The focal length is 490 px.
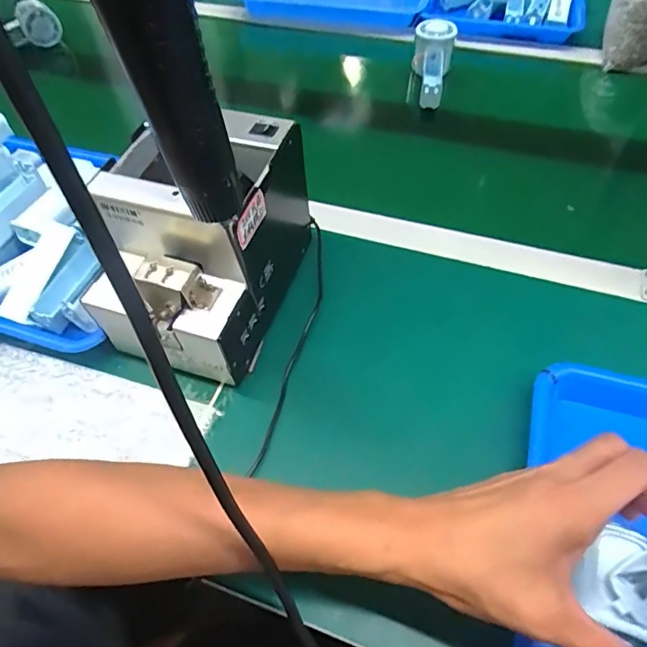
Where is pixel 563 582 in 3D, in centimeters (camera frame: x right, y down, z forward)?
(12.2, 13.1, 24.8)

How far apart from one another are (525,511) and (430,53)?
618 mm

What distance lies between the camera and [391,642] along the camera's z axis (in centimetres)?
31.5

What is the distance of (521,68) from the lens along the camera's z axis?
0.756m

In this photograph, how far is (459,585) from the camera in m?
0.247

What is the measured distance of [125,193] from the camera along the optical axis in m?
0.363

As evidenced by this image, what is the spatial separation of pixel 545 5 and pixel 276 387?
0.755m

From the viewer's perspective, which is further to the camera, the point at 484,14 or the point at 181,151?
the point at 484,14

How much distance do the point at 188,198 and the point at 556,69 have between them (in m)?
0.752

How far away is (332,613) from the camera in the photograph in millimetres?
325

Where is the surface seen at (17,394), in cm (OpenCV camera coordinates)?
(-26.3, 6.1, 42.0)

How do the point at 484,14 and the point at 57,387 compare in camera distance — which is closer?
the point at 57,387

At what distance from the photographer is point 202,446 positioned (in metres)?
0.220

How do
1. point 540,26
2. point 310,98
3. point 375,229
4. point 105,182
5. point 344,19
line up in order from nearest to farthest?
point 105,182, point 375,229, point 540,26, point 344,19, point 310,98

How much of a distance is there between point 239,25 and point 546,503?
879 mm

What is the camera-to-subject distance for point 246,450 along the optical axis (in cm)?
39.0

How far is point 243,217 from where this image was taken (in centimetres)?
33.9

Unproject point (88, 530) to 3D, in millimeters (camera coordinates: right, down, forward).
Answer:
(-130, 114, 270)

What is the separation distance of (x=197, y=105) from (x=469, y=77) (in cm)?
65.8

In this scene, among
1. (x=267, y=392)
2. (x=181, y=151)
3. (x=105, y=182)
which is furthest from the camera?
(x=267, y=392)

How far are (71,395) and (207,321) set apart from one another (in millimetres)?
152

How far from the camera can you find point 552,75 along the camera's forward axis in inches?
30.64
